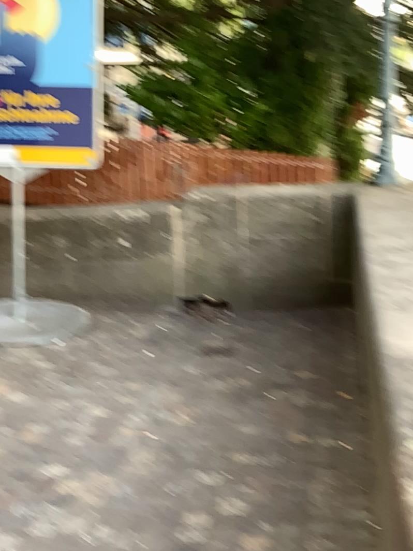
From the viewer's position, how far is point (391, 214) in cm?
442

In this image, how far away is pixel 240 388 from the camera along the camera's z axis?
165 inches

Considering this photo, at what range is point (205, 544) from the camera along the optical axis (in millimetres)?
2711

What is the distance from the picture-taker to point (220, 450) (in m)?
3.43

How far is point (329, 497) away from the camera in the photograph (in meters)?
2.98

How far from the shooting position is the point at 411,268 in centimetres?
323

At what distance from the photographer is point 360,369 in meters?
4.42

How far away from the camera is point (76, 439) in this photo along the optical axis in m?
3.60
